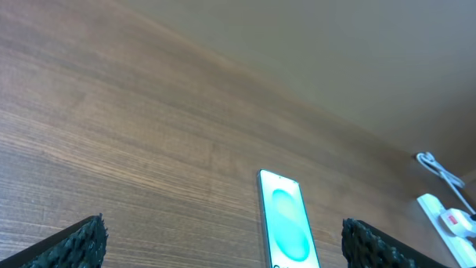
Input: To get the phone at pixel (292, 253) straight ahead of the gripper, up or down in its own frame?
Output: It's down in the gripper's frame.
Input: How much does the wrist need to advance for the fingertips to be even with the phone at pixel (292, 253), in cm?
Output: 12.8 cm.
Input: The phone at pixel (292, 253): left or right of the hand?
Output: Hmm, right.
